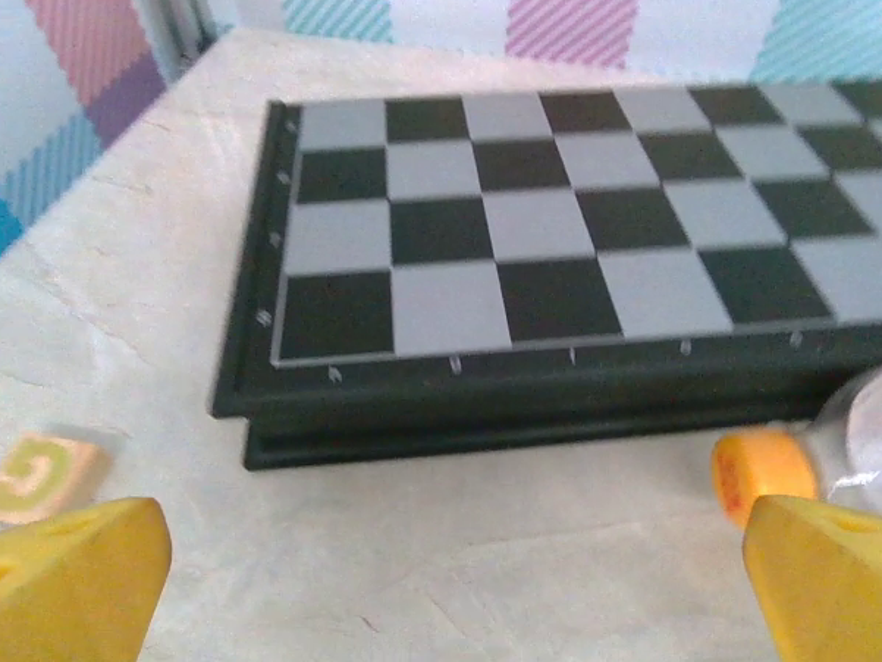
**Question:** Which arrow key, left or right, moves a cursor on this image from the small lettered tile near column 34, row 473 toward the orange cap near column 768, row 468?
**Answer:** Right.

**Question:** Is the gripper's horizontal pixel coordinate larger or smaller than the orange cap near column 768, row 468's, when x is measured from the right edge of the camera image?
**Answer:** Larger.

